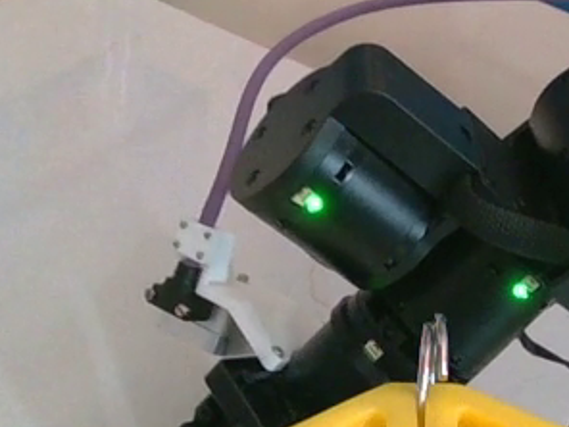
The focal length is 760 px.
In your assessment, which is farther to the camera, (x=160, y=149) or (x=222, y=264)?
(x=160, y=149)

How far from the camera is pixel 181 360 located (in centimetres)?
44.5

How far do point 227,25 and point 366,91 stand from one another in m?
0.65

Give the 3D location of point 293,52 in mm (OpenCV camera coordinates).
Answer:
(10, -174, 820)

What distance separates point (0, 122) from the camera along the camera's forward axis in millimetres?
589

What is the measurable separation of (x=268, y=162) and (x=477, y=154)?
0.07 m

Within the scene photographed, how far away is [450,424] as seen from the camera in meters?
0.08

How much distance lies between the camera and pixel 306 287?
19.87 inches

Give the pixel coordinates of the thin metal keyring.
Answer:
(429, 356)

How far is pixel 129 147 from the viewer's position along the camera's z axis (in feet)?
1.95

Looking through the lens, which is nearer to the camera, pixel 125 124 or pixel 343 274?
pixel 343 274

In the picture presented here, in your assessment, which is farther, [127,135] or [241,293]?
[127,135]

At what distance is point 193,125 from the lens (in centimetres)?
62.8

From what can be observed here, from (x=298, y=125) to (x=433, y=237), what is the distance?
5.7 centimetres

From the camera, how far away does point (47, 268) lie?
48.5cm

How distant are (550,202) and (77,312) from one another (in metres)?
0.30

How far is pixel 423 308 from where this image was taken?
0.27m

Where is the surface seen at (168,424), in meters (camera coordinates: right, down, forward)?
(-0.057, 0.107, 0.413)
